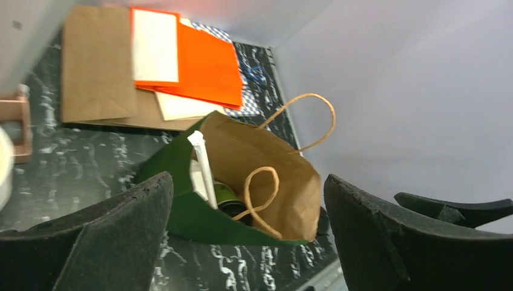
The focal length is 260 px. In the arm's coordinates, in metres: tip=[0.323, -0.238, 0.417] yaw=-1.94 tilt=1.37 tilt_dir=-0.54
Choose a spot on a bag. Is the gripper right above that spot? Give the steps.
Bag: pixel (250, 154)
Going straight down, the gripper lands at: (94, 236)
Gap right in the image ≈ 0.169 m
Gap up in the image ≈ 0.129 m
Image right, in the arm's axes = (cos(yaw), sin(yaw)) = (cos(-1.94), sin(-1.94)) = (-0.361, -0.933)
Image up, in the arm's axes = (-sin(yaw), cos(yaw)) = (0.933, -0.361)
Move = gap right × image right + gap up × image up = 0.169 × (-0.361, -0.933) + 0.129 × (0.933, -0.361) = (0.059, -0.204) m
Target = tip + move = (0.323, -0.238) + (0.059, -0.204) = (0.382, -0.442) m
Distance to move = √(0.059² + (-0.204)²) = 0.212 m
Lined up (within 0.02 m)? 0.212 ≥ 0.02, so no
